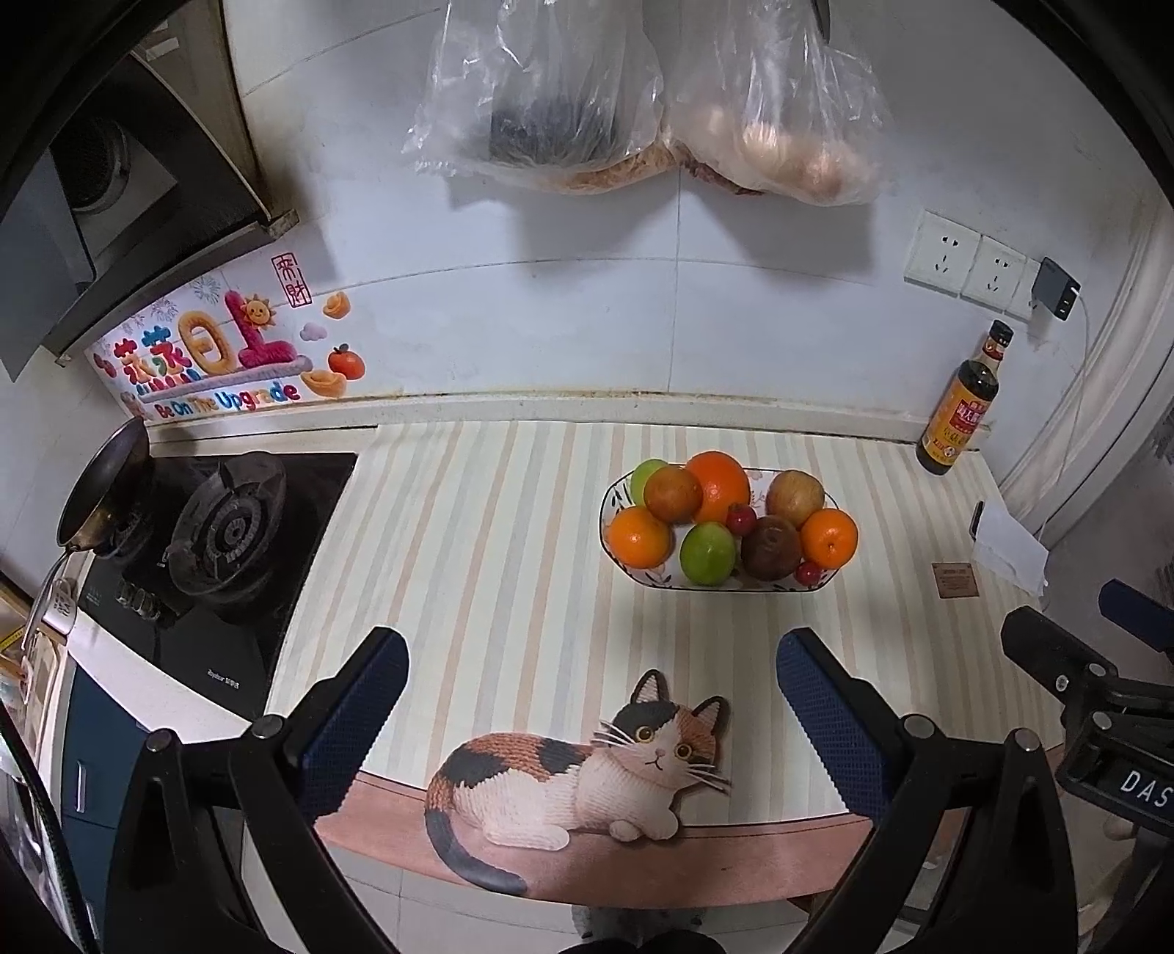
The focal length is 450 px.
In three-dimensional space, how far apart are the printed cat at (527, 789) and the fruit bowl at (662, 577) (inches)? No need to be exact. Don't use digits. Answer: Ten inches
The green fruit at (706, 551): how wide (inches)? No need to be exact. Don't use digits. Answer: Two inches
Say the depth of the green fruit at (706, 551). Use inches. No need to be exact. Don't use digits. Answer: Sixteen inches
